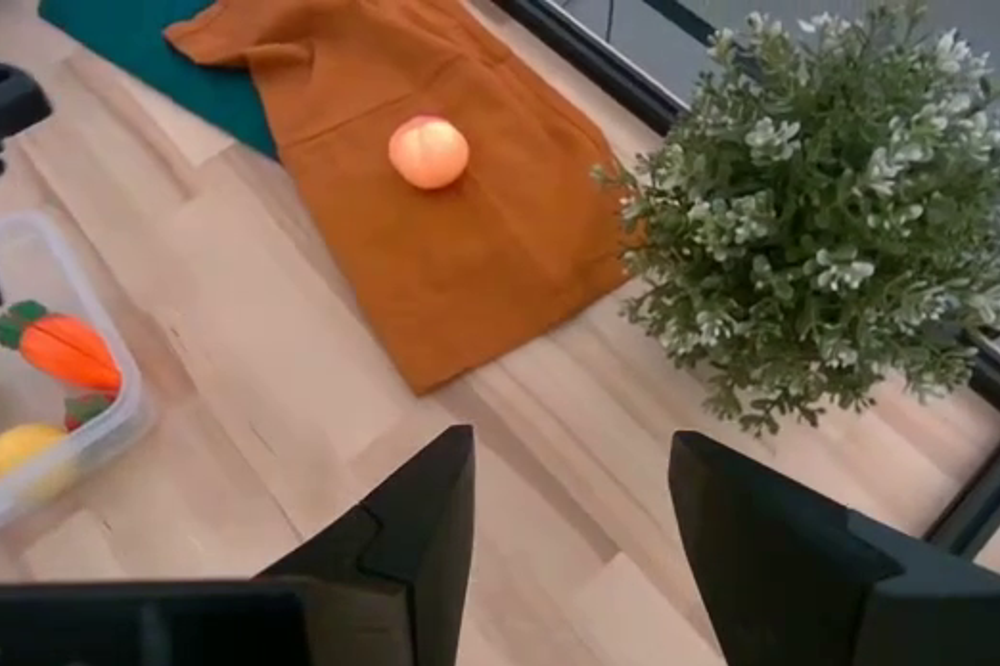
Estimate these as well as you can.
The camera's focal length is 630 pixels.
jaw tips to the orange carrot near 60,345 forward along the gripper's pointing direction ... 265 mm
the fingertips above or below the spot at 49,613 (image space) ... above
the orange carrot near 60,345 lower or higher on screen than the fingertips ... higher
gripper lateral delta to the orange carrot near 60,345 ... 289 mm to the left
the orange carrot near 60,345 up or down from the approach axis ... down
